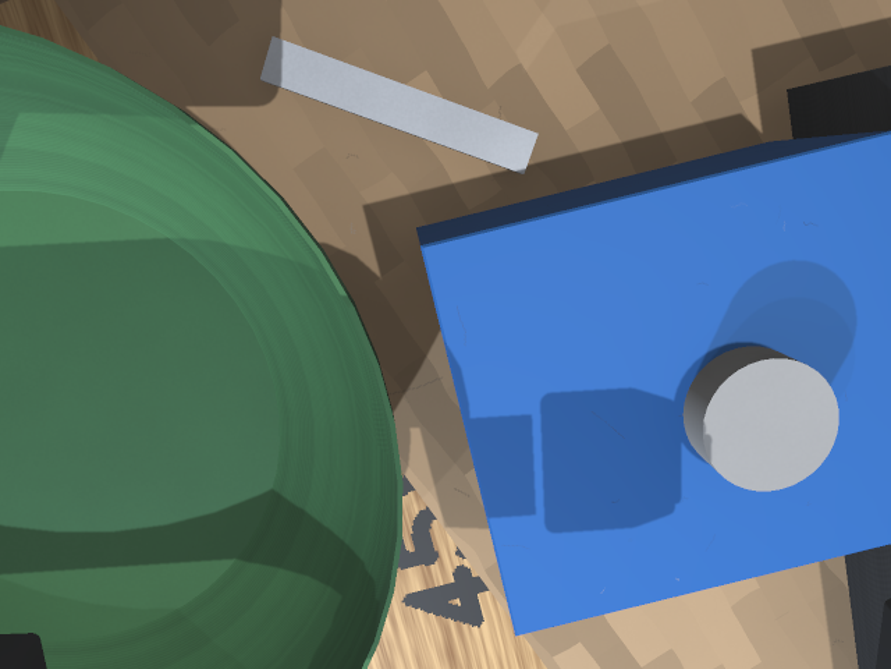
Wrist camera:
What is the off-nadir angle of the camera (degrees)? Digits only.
12
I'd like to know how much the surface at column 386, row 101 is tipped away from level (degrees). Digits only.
0
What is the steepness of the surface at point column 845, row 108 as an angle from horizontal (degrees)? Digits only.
90
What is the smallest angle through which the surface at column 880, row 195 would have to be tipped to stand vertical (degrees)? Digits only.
90
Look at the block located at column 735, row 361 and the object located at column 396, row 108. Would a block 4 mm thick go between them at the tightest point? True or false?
True
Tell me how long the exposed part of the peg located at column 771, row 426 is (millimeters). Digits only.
10
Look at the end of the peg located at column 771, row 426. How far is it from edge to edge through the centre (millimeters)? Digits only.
26
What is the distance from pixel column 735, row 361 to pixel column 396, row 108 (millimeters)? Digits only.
97
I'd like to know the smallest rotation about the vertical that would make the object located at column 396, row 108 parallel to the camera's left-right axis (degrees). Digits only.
19
